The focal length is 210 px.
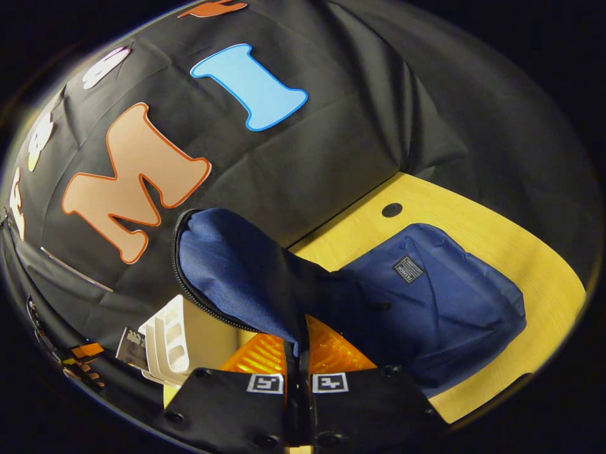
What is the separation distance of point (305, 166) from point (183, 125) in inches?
11.58

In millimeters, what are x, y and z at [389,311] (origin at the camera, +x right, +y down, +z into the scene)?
(119, 130, 234)

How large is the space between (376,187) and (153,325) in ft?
2.694

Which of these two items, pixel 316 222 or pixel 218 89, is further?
pixel 316 222

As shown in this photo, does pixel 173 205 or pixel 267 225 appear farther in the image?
pixel 267 225

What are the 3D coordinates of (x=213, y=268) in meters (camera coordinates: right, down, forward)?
(-0.048, 0.025, 0.100)

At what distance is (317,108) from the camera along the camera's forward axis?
381mm

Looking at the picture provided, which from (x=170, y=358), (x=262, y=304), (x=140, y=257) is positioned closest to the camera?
(x=262, y=304)

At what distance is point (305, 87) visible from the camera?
35.6 centimetres

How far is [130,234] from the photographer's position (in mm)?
345

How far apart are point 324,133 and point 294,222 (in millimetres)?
250

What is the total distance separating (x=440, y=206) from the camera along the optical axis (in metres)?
0.374

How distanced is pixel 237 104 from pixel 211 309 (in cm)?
43.4

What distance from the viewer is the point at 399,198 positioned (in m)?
0.471

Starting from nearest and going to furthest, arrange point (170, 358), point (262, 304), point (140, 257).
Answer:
point (262, 304) < point (170, 358) < point (140, 257)

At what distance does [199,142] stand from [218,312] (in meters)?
0.391

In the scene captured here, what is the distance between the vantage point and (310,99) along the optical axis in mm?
369

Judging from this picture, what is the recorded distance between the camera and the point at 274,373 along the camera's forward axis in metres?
0.069

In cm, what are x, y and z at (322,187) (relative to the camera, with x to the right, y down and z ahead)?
(4.6, -10.7, 47.0)

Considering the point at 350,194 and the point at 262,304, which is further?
the point at 350,194

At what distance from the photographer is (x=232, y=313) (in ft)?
0.317

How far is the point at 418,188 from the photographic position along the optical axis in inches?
17.89

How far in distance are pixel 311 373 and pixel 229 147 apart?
0.432m
